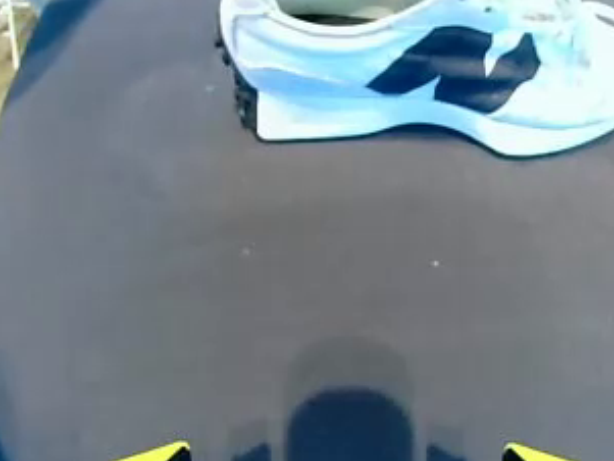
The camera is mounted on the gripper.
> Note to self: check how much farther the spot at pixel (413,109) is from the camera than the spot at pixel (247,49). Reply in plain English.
35 mm behind.
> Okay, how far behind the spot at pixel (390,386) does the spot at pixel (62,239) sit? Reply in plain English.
55 mm farther.
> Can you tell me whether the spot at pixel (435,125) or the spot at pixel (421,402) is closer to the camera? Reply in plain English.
The nearer one is the spot at pixel (421,402).
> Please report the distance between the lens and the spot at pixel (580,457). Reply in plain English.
About 185 mm.
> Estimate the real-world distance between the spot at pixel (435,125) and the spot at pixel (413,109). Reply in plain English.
Roughly 29 mm.
